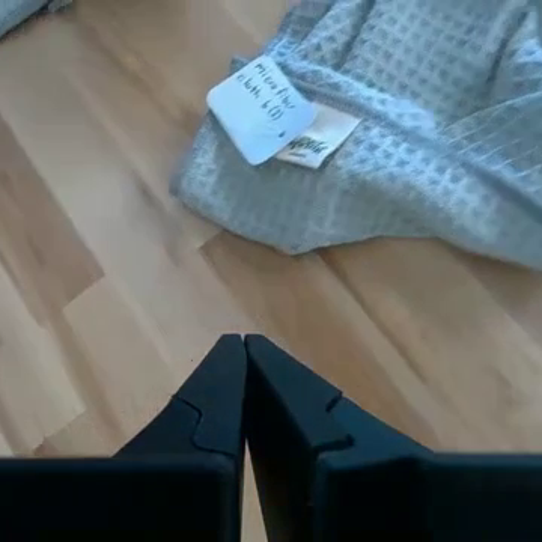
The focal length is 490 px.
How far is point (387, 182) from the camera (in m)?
0.193
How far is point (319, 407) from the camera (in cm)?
7.1
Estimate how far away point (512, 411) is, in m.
0.200
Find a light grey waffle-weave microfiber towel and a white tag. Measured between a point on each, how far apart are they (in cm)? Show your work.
Light grey waffle-weave microfiber towel: pixel (505, 157), depth ≈ 19.4 cm
White tag: pixel (261, 107), depth ≈ 22.1 cm
Difference in the image plane ≈ 9.9 cm
Depth difference = 22.1 - 19.4 = 2.7 cm
Distance = √(difference in the image plane² + depth difference²) = √(9.9² + 2.7²) = 10.3 cm
